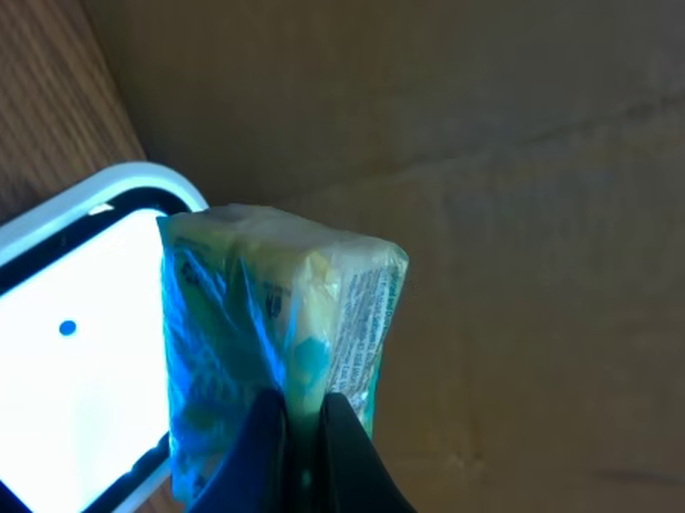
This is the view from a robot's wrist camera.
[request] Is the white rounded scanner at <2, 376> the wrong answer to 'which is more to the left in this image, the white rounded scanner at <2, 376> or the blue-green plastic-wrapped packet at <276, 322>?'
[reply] no
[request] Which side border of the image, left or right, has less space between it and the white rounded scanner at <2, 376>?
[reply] left
